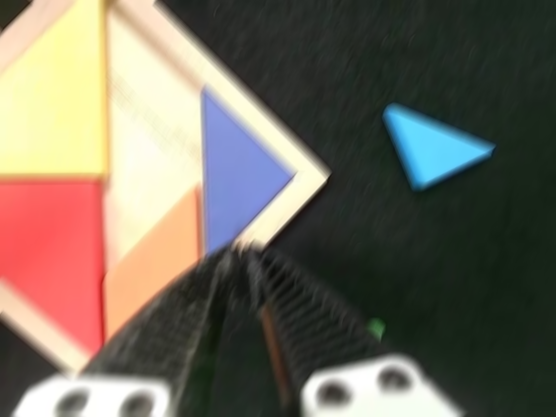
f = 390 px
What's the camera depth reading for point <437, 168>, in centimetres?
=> 15.5
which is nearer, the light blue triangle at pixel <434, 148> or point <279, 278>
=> point <279, 278>
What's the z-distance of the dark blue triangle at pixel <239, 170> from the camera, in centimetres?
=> 14.7
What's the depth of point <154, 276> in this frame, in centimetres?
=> 14.3
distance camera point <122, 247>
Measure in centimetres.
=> 14.8
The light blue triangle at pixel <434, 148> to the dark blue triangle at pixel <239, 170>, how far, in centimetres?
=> 7.7
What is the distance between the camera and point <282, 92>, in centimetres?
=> 15.3
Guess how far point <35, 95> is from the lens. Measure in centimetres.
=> 13.7
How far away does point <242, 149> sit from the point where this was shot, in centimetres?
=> 14.7
